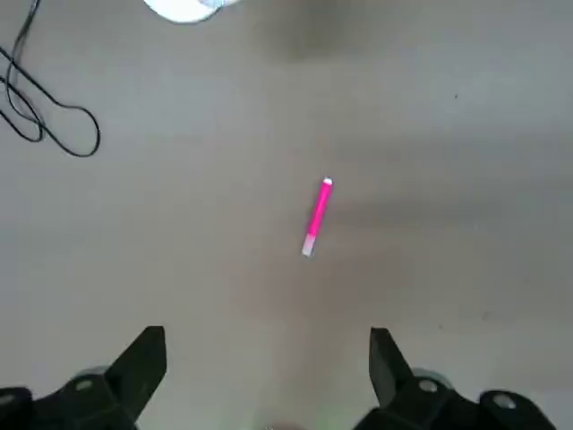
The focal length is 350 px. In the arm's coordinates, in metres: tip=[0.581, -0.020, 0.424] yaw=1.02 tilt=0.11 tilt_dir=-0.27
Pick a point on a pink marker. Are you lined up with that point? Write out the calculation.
Pink marker: at (317, 218)
Going straight down, the gripper lands at: (279, 190)
Gap right in the picture ≈ 0.062 m
Gap up in the picture ≈ -0.044 m
Picture right, in the arm's axes = (cos(yaw), sin(yaw)) = (cos(1.02), sin(1.02)) = (0.523, 0.852)
Picture up, in the arm's axes = (-sin(yaw), cos(yaw)) = (-0.852, 0.523)
Move = gap right × picture right + gap up × picture up = 0.062 × (0.523, 0.852) + (-0.044) × (-0.852, 0.523) = (0.070, 0.030) m
Goal = tip + move = (0.581, -0.020) + (0.070, 0.030) = (0.651, 0.010) m
Length of the move = √(0.070² + 0.030²) = 0.076 m
Lined up (within 0.02 m)? 0.076 ≥ 0.02, so no
